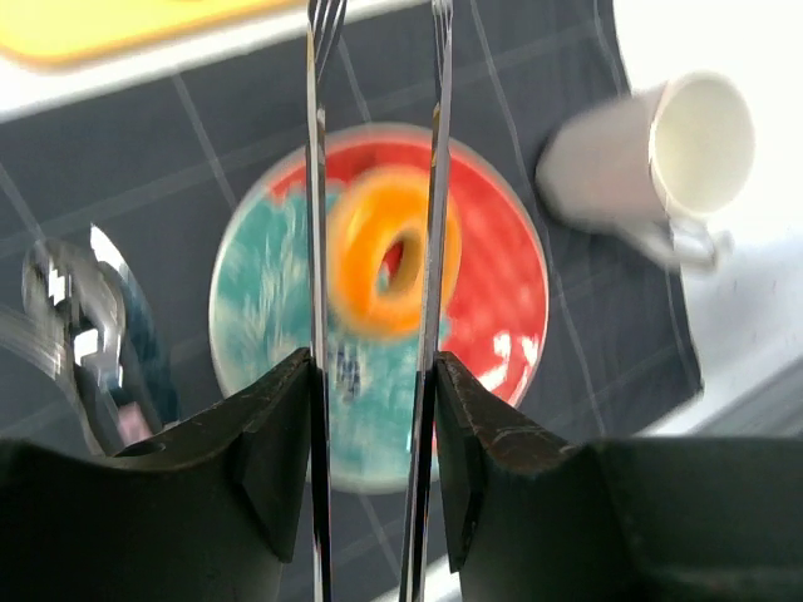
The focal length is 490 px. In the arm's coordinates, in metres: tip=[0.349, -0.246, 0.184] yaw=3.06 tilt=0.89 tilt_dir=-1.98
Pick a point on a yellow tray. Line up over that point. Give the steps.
Yellow tray: pixel (43, 31)
Where the gripper would land: (289, 319)
Gap right in the image ≈ -0.120 m
Gap up in the image ≈ 0.148 m
Image right, in the arm's axes = (cos(yaw), sin(yaw)) = (cos(3.06), sin(3.06)) = (-0.997, 0.082)
Image up, in the arm's axes = (-sin(yaw), cos(yaw)) = (-0.082, -0.997)
Move = gap right × image right + gap up × image up = -0.120 × (-0.997, 0.082) + 0.148 × (-0.082, -0.997) = (0.108, -0.157) m
New position = tip + move = (0.349, -0.246) + (0.108, -0.157) = (0.457, -0.403) m
Length of the move = √(0.108² + (-0.157)²) = 0.191 m
Lined up before the move (within 0.02 m)? 0.191 ≥ 0.02, so no
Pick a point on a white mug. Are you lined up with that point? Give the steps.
White mug: pixel (643, 166)
Where the gripper would land: (289, 319)
Gap right in the image ≈ 0.166 m
Gap up in the image ≈ 0.082 m
Image right, in the arm's axes = (cos(yaw), sin(yaw)) = (cos(3.06), sin(3.06)) = (-0.997, 0.082)
Image up, in the arm's axes = (-sin(yaw), cos(yaw)) = (-0.082, -0.997)
Move = gap right × image right + gap up × image up = 0.166 × (-0.997, 0.082) + 0.082 × (-0.082, -0.997) = (-0.172, -0.068) m
New position = tip + move = (0.349, -0.246) + (-0.172, -0.068) = (0.177, -0.314) m
Length of the move = √((-0.172)² + (-0.068)²) = 0.185 m
Lined up (within 0.02 m)? 0.185 ≥ 0.02, so no
